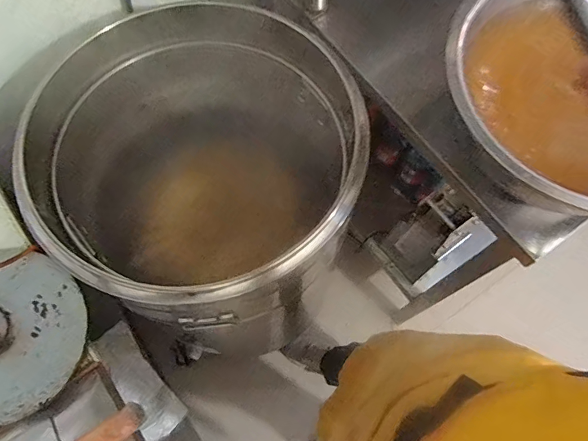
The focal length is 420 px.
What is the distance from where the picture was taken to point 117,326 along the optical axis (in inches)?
41.31

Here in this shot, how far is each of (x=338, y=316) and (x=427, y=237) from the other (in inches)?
17.23

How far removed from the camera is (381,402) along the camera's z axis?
46.1cm

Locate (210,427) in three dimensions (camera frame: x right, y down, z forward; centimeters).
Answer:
(-23.3, 57.9, 112.7)

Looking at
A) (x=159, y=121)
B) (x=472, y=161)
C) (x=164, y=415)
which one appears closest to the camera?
(x=472, y=161)

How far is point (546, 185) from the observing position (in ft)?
1.622

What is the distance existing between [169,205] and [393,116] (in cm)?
49.6

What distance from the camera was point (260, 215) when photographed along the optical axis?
3.124 feet

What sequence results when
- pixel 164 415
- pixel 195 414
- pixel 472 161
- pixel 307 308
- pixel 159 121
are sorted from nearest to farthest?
pixel 472 161 < pixel 159 121 < pixel 164 415 < pixel 195 414 < pixel 307 308

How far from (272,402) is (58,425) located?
762 millimetres

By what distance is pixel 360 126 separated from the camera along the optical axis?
0.626 metres

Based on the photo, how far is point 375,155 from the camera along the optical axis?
1.183 meters

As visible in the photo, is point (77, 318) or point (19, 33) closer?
point (77, 318)

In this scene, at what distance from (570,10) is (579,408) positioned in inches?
13.49

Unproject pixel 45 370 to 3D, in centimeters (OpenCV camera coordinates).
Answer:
(-32.0, 19.3, 51.8)

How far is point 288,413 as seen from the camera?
1193mm

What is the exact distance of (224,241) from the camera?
93.7 centimetres

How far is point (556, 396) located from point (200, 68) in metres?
0.778

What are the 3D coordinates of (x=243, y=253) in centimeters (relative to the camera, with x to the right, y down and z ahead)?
(-11.4, 7.6, 94.4)

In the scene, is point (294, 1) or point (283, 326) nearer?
point (294, 1)

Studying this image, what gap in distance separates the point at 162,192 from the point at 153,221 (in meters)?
0.065

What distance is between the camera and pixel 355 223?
123.5 centimetres

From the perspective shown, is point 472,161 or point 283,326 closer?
point 472,161
